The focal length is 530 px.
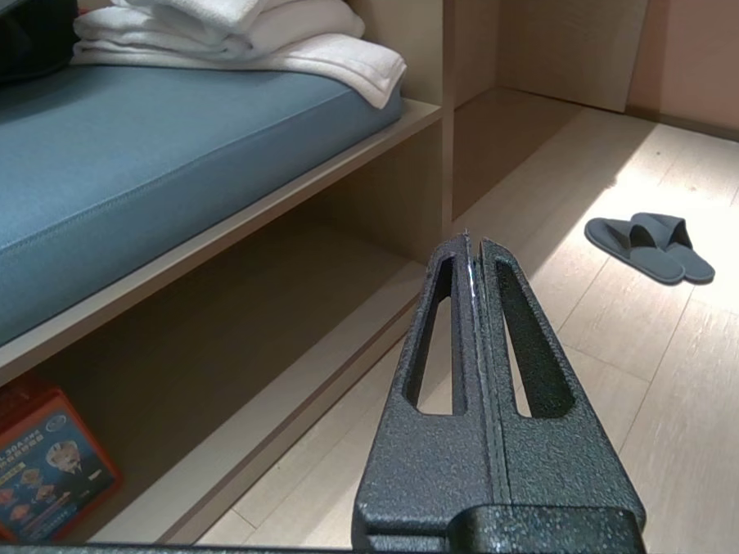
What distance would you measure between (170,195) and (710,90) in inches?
69.10

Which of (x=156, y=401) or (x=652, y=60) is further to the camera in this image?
(x=652, y=60)

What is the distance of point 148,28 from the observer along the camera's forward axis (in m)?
0.761

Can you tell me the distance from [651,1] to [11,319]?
1.875 metres

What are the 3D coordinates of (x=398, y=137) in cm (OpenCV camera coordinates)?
(4.8, -21.9, 82.6)

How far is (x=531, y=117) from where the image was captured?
5.987 feet

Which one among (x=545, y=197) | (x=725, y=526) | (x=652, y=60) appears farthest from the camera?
(x=652, y=60)

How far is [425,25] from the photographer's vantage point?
823mm

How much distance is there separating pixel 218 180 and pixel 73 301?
0.194 meters

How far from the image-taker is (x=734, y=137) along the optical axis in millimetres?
1629

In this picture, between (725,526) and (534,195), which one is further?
(534,195)

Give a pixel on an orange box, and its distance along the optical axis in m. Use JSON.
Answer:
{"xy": [15, 460], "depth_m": 0.645}

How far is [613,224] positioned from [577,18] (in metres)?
0.908

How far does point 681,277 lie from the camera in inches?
44.43

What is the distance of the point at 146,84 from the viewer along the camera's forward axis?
732 mm

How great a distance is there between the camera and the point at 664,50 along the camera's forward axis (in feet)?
5.353

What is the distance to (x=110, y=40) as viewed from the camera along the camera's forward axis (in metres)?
0.794

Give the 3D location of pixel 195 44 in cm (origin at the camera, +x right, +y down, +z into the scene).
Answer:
(-23.3, -31.6, 74.0)
